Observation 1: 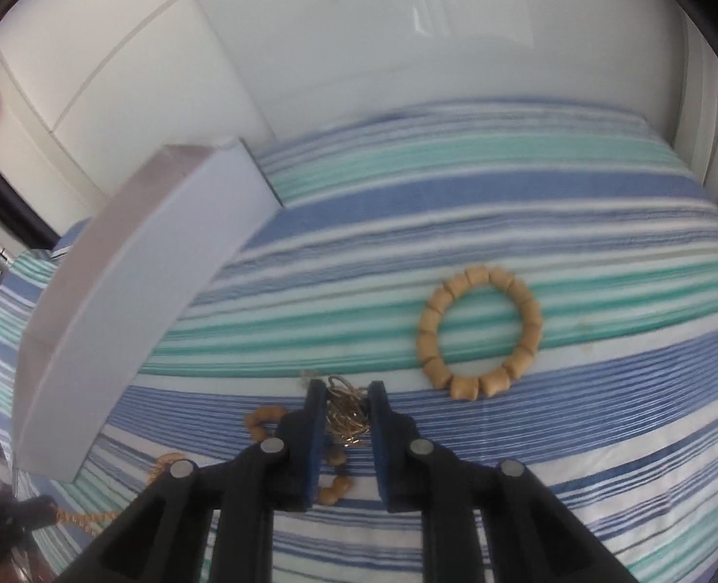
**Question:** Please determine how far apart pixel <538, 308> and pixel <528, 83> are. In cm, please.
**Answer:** 39.0 cm

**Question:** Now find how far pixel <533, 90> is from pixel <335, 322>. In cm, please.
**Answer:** 45.5 cm

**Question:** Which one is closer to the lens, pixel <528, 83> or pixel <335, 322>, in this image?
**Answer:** pixel <335, 322>

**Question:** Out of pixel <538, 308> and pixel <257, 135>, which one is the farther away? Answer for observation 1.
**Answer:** pixel <257, 135>

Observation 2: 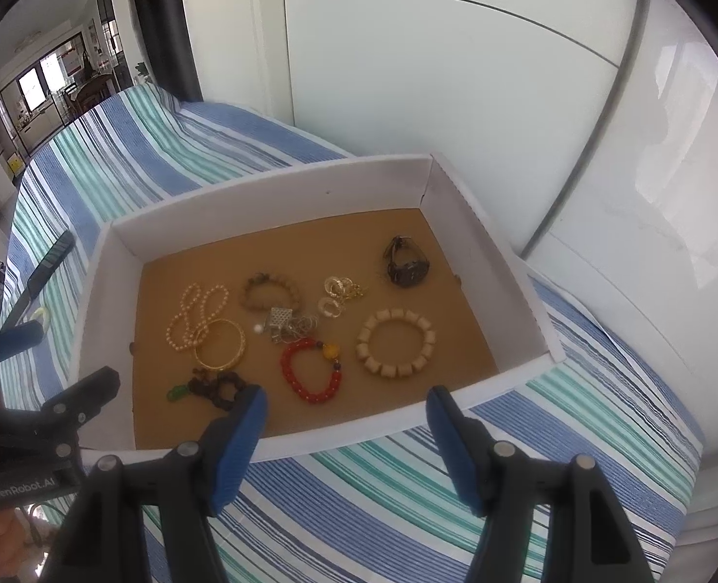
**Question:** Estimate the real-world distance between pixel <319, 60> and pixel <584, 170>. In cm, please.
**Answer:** 44.1 cm

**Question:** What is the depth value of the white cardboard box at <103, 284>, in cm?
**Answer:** 27.0 cm

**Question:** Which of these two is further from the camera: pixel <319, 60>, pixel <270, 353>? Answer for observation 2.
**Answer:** pixel <319, 60>

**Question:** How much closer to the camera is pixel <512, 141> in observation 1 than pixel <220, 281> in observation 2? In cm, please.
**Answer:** 8.2 cm

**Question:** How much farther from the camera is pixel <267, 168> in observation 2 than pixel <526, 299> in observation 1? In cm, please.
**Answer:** 33.2 cm

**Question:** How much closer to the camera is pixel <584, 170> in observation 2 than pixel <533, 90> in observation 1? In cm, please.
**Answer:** 5.8 cm

